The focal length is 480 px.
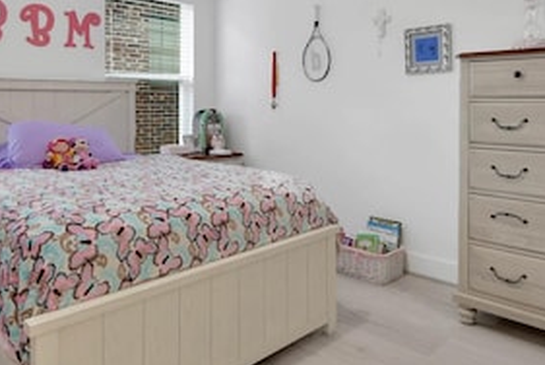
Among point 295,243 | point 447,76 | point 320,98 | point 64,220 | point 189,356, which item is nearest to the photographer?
point 64,220

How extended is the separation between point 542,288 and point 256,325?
1.32 m

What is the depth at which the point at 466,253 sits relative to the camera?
103 inches

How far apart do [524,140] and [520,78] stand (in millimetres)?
294

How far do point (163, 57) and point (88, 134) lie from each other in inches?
53.9

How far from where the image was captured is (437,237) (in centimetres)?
329

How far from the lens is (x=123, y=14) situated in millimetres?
3781

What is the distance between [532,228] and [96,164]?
2.32 metres

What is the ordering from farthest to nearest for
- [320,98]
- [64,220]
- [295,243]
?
[320,98] > [295,243] > [64,220]

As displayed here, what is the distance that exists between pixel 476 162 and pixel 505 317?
758mm

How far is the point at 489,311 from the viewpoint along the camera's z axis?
102 inches

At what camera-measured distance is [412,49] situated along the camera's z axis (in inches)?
126

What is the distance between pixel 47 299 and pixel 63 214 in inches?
11.7

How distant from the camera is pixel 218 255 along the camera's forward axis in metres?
1.95

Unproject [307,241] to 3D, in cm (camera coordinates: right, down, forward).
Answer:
(15, 25, 233)

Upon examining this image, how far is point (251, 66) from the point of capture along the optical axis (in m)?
4.22

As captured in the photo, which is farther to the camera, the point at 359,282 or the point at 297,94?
the point at 297,94

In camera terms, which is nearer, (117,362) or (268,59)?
(117,362)

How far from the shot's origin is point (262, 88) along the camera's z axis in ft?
13.7

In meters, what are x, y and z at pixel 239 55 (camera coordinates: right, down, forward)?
(-0.31, -1.19, 4.30)

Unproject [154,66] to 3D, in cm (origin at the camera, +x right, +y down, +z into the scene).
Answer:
(-106, -104, 411)

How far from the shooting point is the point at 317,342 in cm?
249
